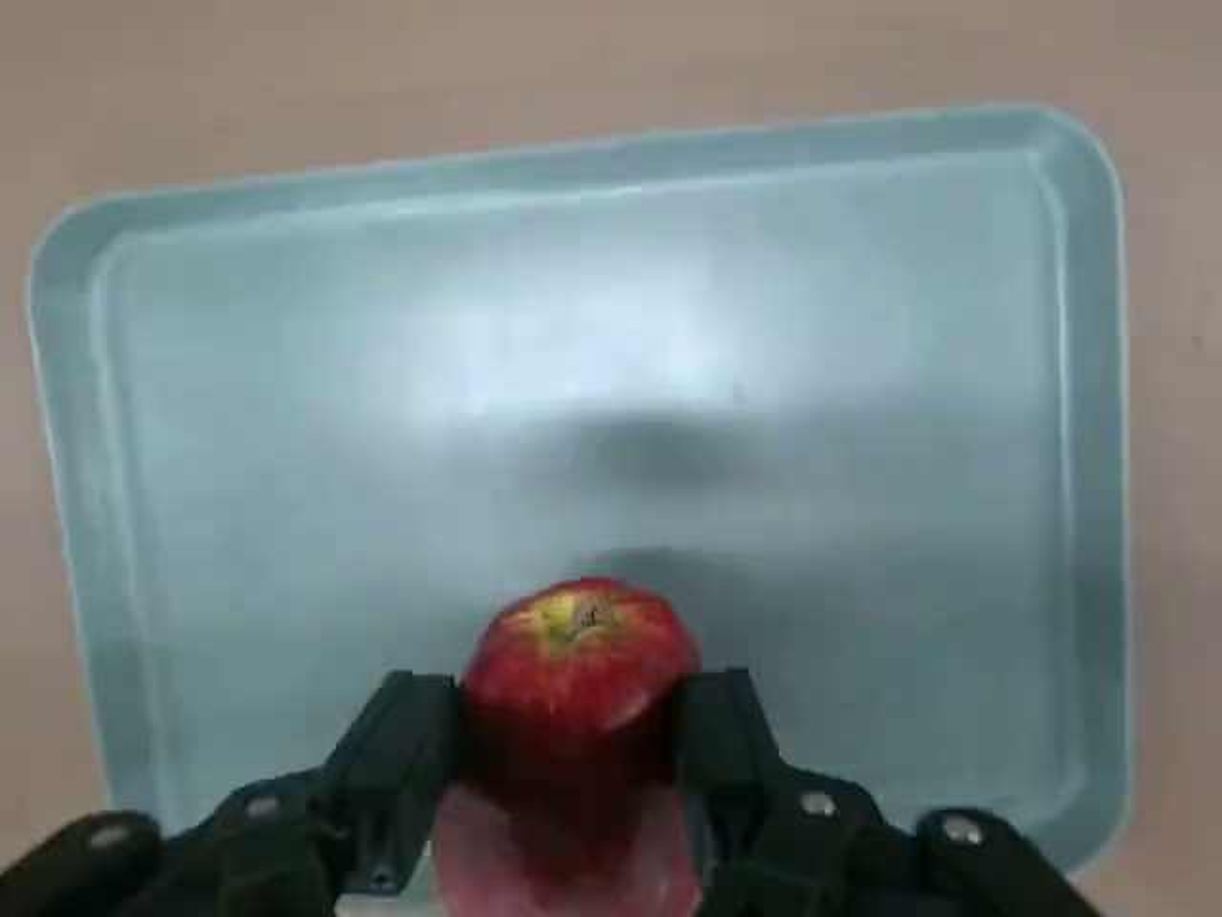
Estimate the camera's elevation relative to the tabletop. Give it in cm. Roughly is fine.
25 cm

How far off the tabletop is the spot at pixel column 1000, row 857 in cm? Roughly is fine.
17 cm

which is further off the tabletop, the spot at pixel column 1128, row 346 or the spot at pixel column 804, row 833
the spot at pixel column 804, row 833

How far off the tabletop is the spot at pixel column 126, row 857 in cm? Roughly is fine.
17 cm

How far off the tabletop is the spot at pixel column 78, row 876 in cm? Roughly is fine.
18 cm

